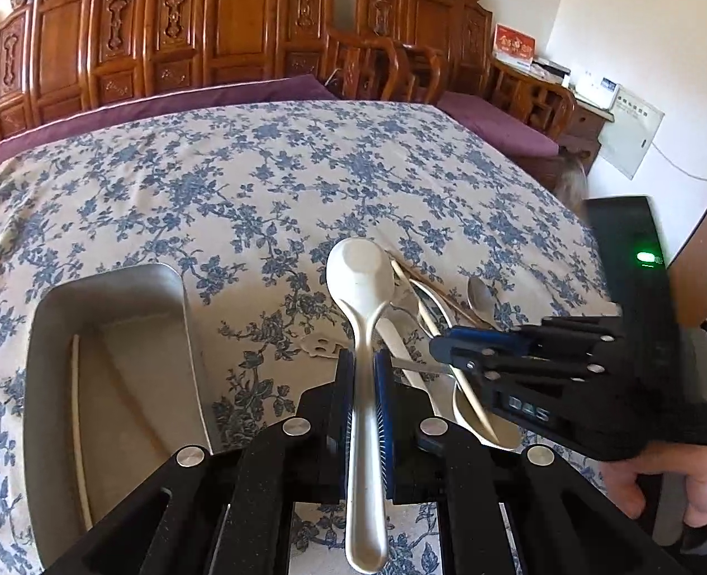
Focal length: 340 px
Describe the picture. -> A black gripper holds a pale spoon over a covered table with a metal tray, a pile of utensils and a second hand-held gripper, with carved wooden seating behind.
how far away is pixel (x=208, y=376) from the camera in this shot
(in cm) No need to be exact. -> 22
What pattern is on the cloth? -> Blue flowers and leaves
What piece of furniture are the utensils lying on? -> Table
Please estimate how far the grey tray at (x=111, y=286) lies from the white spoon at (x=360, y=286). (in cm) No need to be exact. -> 19
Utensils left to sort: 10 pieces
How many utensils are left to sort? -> There are 10 pieces left to sort.
